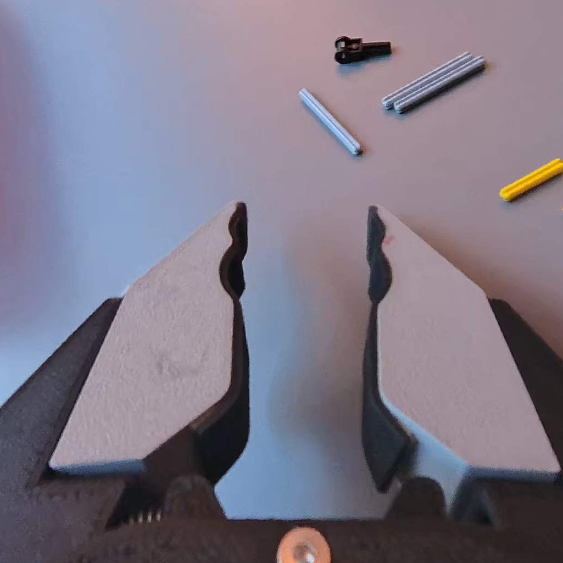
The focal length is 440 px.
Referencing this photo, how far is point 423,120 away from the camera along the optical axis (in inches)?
6.57

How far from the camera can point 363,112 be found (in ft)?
0.57

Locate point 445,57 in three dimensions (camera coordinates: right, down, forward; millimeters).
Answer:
(69, -92, 171)

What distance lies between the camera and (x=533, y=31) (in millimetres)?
163

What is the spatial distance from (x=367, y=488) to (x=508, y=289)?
78mm

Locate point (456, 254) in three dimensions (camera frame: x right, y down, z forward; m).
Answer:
(0.062, -0.010, 0.150)

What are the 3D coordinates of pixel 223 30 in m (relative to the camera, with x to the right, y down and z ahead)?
(-0.027, -0.122, 0.208)

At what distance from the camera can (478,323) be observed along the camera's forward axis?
85 millimetres

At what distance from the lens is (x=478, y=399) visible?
72 mm

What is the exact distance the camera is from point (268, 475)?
5.90 inches

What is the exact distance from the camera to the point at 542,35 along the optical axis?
0.531ft

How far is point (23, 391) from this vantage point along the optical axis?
7.9 centimetres

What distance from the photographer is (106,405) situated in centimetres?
7.5
